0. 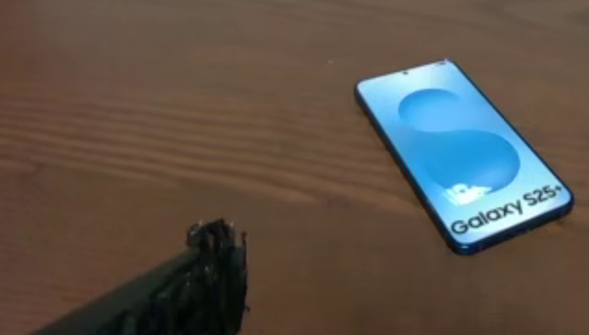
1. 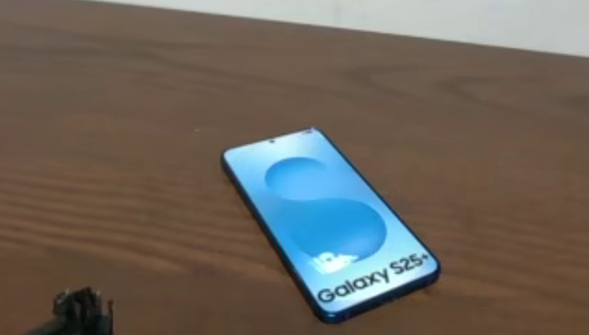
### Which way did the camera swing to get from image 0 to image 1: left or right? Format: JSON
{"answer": "right"}

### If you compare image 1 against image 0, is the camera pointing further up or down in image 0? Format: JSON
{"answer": "down"}

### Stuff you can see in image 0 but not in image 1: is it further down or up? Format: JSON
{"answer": "down"}

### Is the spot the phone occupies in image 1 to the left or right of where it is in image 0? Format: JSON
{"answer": "left"}

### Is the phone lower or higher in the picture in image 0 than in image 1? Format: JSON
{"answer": "higher"}

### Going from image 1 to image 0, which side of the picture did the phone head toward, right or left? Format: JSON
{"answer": "right"}

